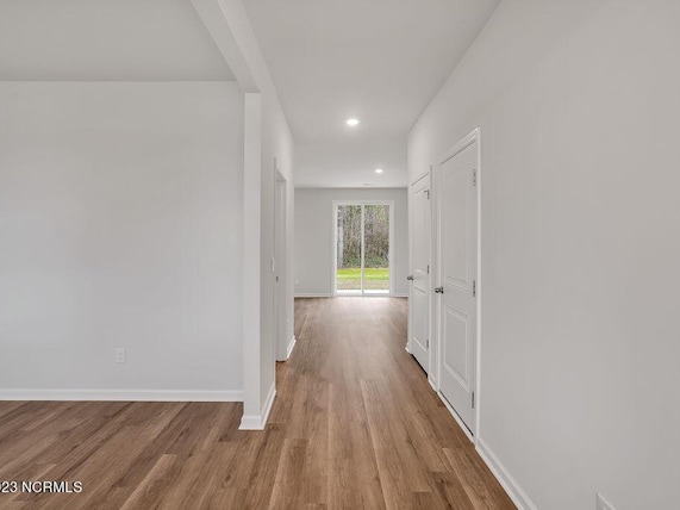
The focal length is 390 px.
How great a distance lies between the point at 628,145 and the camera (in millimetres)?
1174

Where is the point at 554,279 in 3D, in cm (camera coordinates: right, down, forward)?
(89, 10, 160)

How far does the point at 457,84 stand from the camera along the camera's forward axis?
282 cm

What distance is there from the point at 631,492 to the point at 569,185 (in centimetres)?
104

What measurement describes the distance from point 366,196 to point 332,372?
6024 millimetres

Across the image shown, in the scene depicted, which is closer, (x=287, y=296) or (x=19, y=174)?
(x=19, y=174)

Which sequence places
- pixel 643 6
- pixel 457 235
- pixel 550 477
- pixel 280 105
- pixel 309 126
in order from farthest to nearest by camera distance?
pixel 309 126 > pixel 280 105 > pixel 457 235 > pixel 550 477 > pixel 643 6

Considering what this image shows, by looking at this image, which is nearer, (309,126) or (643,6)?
(643,6)

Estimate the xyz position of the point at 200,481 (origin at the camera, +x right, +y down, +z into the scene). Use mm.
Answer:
(-740, 1208, 2101)

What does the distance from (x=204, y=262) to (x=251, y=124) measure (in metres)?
1.19

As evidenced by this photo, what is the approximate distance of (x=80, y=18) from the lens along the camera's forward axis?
2315 millimetres

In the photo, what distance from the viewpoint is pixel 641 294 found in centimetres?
113

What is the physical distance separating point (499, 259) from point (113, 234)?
116 inches

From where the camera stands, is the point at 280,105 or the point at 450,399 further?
the point at 280,105

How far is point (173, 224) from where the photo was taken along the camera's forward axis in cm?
322

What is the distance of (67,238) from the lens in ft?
10.6

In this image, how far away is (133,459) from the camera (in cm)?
234

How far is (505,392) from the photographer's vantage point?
205 cm

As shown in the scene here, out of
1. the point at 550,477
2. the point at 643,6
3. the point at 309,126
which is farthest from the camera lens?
the point at 309,126

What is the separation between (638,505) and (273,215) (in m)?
2.95

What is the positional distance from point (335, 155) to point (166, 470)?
471 centimetres

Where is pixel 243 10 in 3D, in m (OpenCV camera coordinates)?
(-0.54, -1.38, 2.23)

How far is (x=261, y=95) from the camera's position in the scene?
9.11 feet
